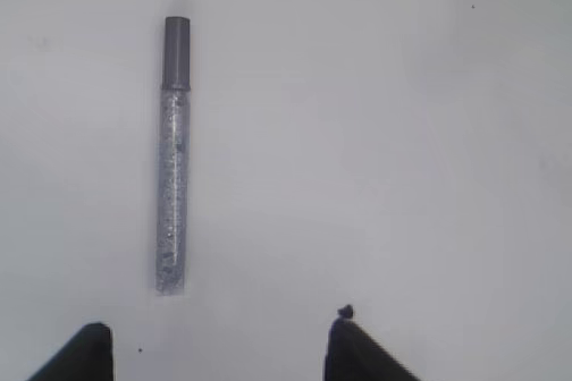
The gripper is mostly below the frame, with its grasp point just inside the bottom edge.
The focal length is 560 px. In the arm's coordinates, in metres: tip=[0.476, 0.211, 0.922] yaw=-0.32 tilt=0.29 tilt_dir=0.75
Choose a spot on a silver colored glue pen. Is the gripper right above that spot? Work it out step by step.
Silver colored glue pen: pixel (175, 89)
Where the gripper would land: (172, 255)
Offset right in the image ≈ 0.002 m
Offset up in the image ≈ 0.077 m
Image right, in the arm's axes = (cos(yaw), sin(yaw)) = (cos(-0.32), sin(-0.32)) = (0.949, -0.315)
Image up, in the arm's axes = (-sin(yaw), cos(yaw)) = (0.315, 0.949)
Move = offset right * image right + offset up * image up = 0.002 * (0.949, -0.315) + 0.077 * (0.315, 0.949) = (0.026, 0.072) m
New position = tip + move = (0.476, 0.211) + (0.026, 0.072) = (0.502, 0.283) m
Length of the move = sqrt(0.026^2 + 0.072^2) = 0.077 m
Lined up (within 0.02 m)? 0.077 >= 0.02, so no
